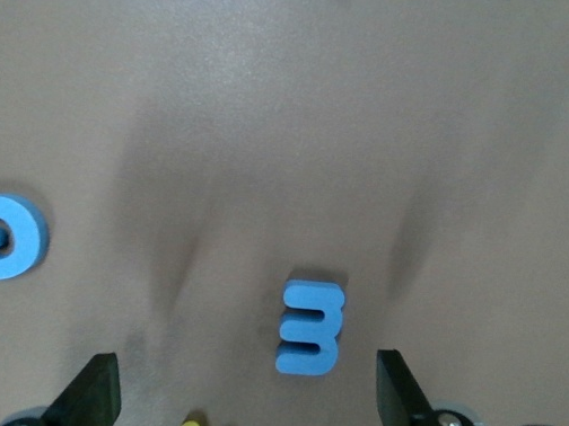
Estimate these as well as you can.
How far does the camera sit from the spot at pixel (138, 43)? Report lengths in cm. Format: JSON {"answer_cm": 15.5}
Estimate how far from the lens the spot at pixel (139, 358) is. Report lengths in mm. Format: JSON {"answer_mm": 175}
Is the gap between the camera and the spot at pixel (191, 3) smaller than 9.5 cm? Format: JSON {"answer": false}
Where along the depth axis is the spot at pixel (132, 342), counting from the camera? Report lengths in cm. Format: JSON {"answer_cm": 17.4}
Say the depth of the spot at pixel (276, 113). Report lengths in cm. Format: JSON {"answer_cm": 16.2}
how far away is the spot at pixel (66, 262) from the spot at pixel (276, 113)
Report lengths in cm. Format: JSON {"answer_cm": 9.8}
